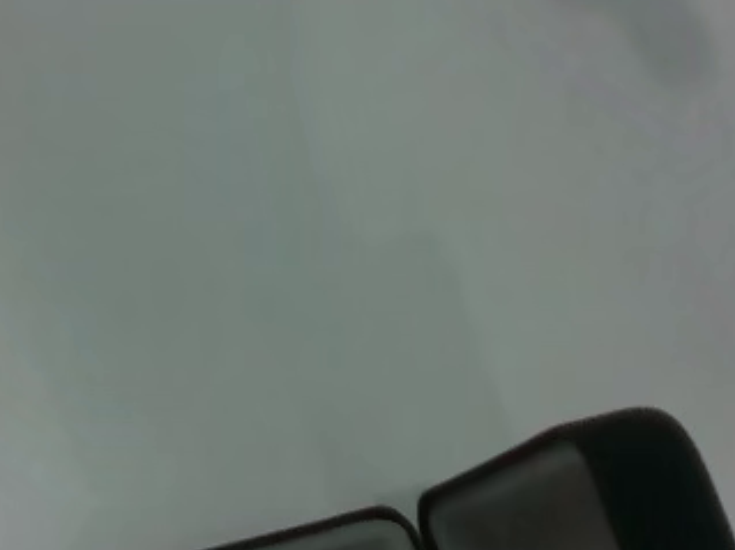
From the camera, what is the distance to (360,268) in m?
0.263

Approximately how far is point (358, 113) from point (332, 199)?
0.85 inches

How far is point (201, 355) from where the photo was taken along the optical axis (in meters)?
0.237

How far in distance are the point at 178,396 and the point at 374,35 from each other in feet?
0.312

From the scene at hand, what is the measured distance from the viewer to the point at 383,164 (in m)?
0.277

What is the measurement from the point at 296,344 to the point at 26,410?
5.3 cm

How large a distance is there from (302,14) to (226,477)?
0.099 m

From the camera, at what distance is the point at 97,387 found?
8.82 inches

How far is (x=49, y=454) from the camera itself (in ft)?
0.705

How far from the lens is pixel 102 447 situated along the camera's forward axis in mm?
220

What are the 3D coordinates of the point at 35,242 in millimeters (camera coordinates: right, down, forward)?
(-55, -5, 228)

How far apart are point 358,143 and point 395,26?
3.2 cm

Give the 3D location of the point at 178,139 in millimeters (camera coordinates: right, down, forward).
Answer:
(-34, -25, 252)

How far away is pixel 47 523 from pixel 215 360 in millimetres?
43

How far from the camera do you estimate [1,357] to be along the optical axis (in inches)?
8.52

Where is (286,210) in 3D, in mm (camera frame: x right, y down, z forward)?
(-15, -12, 259)

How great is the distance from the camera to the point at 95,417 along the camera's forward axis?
8.73 inches

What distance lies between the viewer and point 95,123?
0.801 ft
